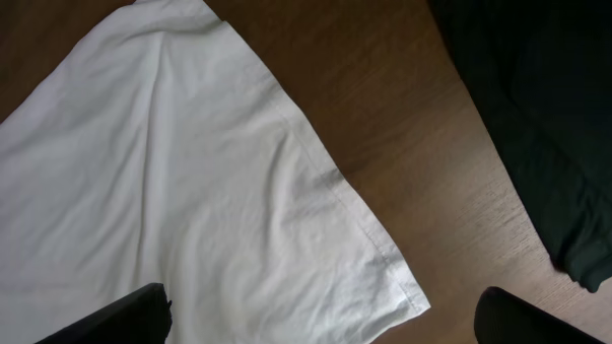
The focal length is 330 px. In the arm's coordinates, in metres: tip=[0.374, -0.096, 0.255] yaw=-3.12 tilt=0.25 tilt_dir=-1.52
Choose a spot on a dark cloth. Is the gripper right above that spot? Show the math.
Dark cloth: at (549, 132)
Spot straight below the gripper: (325, 170)
Gap right in the image ≈ 0.232 m
Gap up in the image ≈ 0.041 m
Image right, in the arm's axes = (cos(yaw), sin(yaw)) = (cos(-3.12), sin(-3.12)) = (-1.000, -0.022)
Image up, in the arm's axes = (-sin(yaw), cos(yaw)) = (0.022, -1.000)
Move = gap right × image right + gap up × image up = 0.232 × (-1.000, -0.022) + 0.041 × (0.022, -1.000) = (-0.231, -0.046) m
Goal = tip + move = (0.374, -0.096) + (-0.231, -0.046) = (0.143, -0.142) m
Distance to move = √((-0.231)² + (-0.046)²) = 0.236 m
Lined up (within 0.02 m)? 0.236 ≥ 0.02, so no
